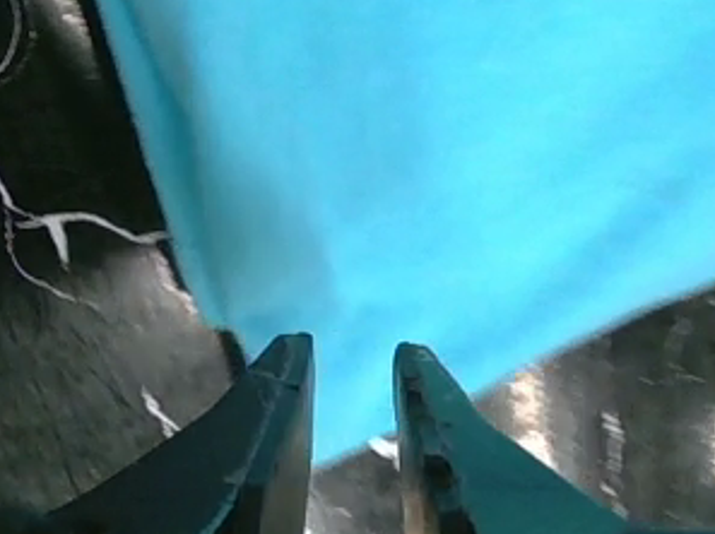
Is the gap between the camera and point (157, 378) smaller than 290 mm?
yes
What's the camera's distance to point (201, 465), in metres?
0.093 m
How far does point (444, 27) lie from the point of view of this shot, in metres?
0.148 m
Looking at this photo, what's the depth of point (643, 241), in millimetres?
182 mm
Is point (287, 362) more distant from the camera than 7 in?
no
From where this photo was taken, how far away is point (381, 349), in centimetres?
17.2 cm
